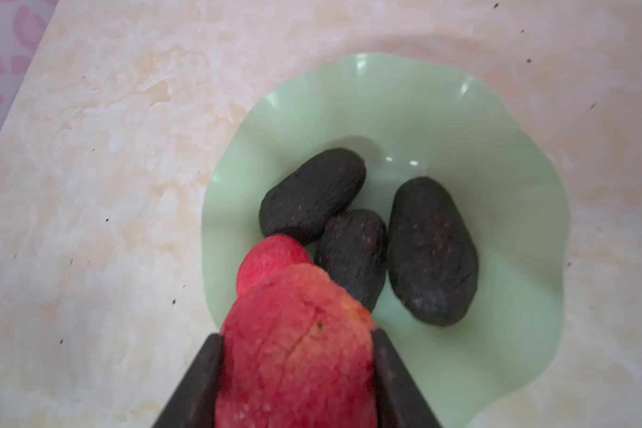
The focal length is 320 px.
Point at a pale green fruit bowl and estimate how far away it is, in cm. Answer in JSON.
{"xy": [424, 120], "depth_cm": 22.5}
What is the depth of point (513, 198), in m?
0.189
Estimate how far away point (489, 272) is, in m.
0.193
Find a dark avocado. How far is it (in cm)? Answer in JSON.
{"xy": [433, 258], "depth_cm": 18.7}
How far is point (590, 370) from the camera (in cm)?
19.4
